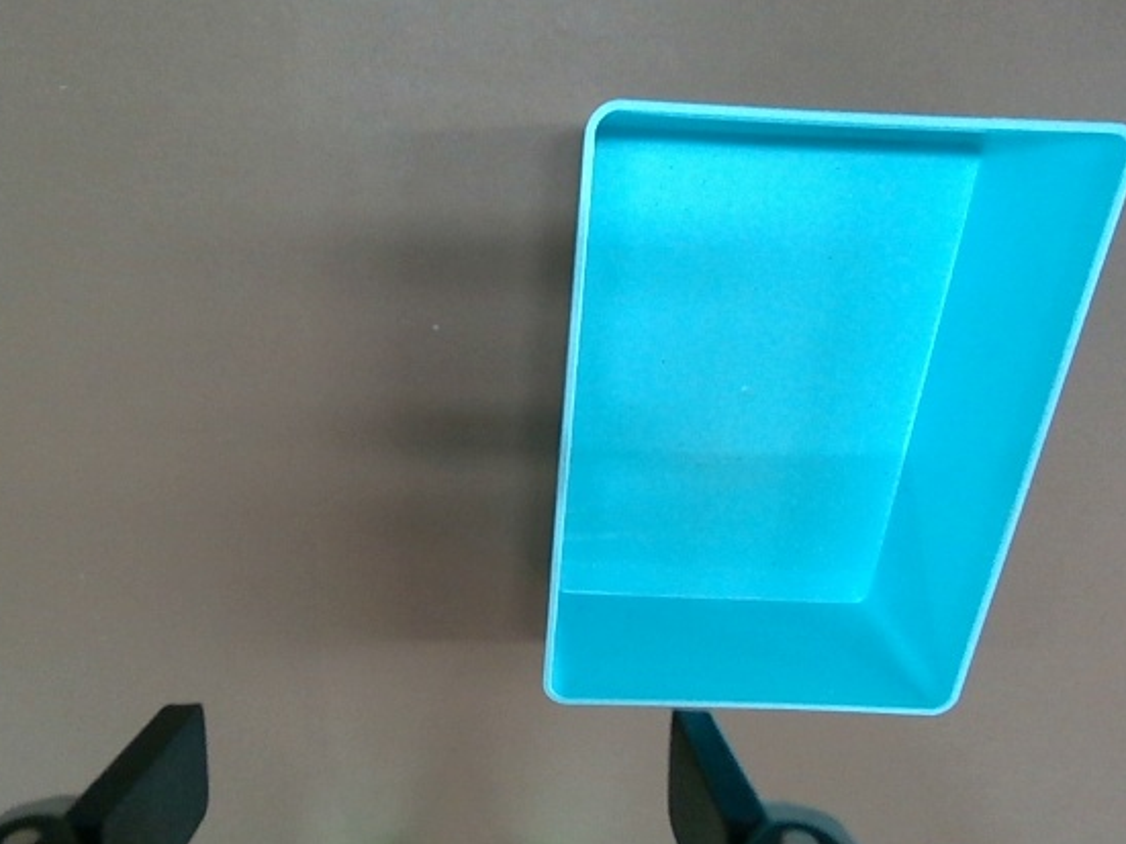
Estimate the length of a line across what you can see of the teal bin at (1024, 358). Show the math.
Actual span: about 25.1 cm
Edges: (565, 394), (1049, 428)
Span in pixels = sqrt((1049 - 565)^2 + (428 - 394)^2) = 485 px
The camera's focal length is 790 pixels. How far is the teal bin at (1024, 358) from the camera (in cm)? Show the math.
Distance from the camera = focal length * actual span / span in pixels = 790 * 25.1 / 485 = 40.9 cm
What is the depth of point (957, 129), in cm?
36.3
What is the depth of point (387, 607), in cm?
54.7
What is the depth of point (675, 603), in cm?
53.8
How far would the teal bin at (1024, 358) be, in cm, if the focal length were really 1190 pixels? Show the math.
Distance from the camera = focal length * actual span / span in pixels = 1190 * 25.1 / 485 = 61.6 cm
